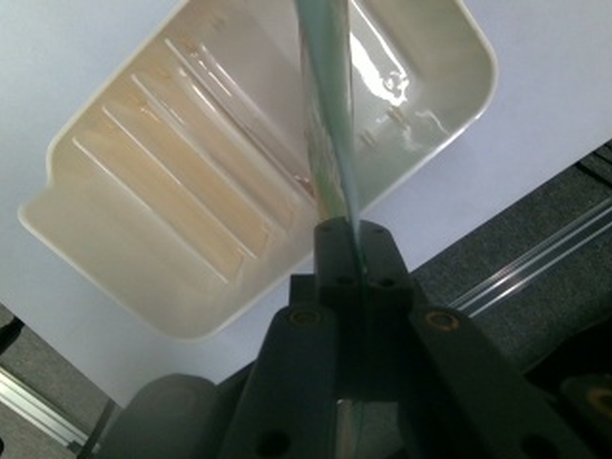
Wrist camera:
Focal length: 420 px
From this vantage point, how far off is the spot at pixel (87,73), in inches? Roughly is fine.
~11 inches.
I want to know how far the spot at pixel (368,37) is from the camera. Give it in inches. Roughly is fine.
~11 inches.
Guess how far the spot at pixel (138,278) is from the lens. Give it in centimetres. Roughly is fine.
~26 centimetres.
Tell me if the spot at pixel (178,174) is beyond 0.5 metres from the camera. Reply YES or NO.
NO.
